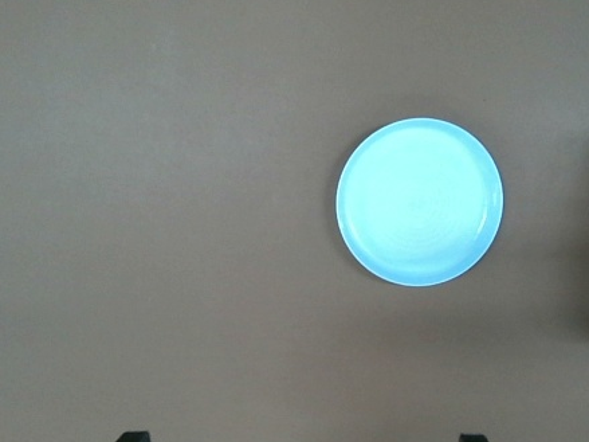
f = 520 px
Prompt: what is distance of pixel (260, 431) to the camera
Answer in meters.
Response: ~0.623 metres.

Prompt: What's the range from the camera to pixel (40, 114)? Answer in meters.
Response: ~0.613 metres.

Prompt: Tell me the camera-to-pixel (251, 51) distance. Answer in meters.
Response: ~0.592 metres.

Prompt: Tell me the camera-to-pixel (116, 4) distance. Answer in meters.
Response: ~0.598 metres.

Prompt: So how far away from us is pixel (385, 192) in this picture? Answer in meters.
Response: ~0.586 metres.

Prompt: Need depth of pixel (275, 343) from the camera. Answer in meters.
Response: ~0.614 metres.

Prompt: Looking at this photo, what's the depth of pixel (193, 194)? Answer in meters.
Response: ~0.607 metres.

